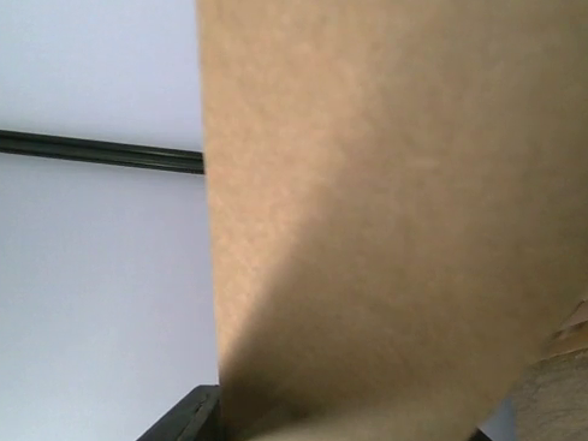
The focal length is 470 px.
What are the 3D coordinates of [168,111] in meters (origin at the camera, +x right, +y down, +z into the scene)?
(-0.192, -0.167, 0.734)

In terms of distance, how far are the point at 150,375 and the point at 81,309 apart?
5.87 inches

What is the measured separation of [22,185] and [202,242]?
12.36 inches

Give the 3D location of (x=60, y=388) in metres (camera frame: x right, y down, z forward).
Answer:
(-0.330, 0.238, 0.655)

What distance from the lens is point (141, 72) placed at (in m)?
0.668

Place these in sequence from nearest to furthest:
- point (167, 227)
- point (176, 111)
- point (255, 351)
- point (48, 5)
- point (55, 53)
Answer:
point (255, 351) → point (48, 5) → point (55, 53) → point (176, 111) → point (167, 227)

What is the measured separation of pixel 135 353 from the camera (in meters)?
0.687

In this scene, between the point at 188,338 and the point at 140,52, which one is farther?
the point at 188,338

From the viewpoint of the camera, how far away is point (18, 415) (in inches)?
25.00

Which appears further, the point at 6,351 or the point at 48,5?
the point at 6,351

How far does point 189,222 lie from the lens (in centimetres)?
79.6

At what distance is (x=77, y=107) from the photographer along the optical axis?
0.740 meters

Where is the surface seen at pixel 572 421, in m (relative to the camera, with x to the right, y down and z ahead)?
(0.311, 0.224, 0.499)

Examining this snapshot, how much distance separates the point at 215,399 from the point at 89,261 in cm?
72.8

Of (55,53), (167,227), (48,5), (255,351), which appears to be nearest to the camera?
(255,351)

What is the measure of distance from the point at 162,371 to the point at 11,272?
0.285m

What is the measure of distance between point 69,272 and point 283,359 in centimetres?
75.8

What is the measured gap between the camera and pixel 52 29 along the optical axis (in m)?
0.613

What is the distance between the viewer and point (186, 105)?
0.720 m

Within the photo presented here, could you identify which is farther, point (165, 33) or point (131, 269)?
point (131, 269)

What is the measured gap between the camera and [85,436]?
2.065ft

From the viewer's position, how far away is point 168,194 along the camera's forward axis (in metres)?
0.815

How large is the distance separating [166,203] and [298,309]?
2.570ft
